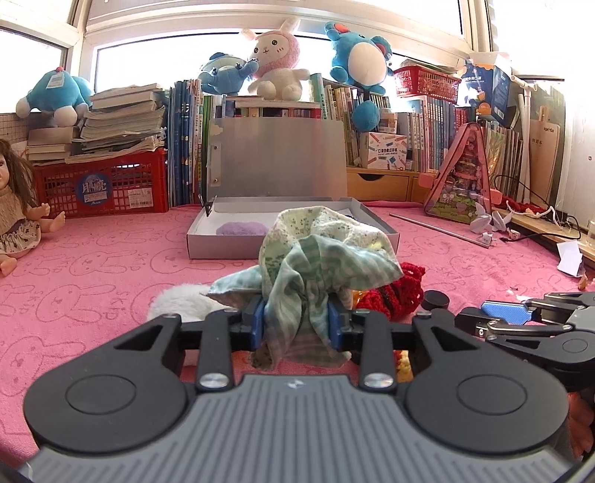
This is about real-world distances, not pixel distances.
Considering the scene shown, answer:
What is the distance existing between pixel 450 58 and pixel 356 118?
57.8cm

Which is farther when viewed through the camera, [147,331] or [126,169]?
[126,169]

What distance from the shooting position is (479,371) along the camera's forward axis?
5.5 centimetres

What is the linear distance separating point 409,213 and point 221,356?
2.107 ft

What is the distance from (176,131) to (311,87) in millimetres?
357

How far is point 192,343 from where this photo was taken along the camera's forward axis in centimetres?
9.0

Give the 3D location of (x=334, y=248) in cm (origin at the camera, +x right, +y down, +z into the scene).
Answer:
(1.8, 0.7, 13.4)

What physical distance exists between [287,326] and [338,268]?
37 millimetres

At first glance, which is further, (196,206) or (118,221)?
(196,206)

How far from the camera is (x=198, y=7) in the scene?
0.58 metres

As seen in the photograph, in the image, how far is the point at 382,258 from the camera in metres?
0.14

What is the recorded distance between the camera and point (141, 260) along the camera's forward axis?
1.125 ft

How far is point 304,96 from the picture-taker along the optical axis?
0.68 meters

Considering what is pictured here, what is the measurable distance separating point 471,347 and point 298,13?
91.1 cm

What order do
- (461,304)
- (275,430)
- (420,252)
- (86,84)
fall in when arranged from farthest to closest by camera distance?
1. (86,84)
2. (420,252)
3. (461,304)
4. (275,430)

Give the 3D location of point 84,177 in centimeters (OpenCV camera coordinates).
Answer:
(-49.2, -13.0, 49.8)

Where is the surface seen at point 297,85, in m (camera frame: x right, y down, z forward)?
(0.002, -0.376, 0.636)

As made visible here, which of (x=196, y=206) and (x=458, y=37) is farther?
(x=458, y=37)

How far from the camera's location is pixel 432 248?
435 millimetres

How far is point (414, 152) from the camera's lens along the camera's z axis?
700mm

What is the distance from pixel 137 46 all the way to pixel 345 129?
2.328 ft

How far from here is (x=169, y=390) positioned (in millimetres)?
52

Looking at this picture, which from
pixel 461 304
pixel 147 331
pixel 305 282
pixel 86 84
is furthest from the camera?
pixel 86 84
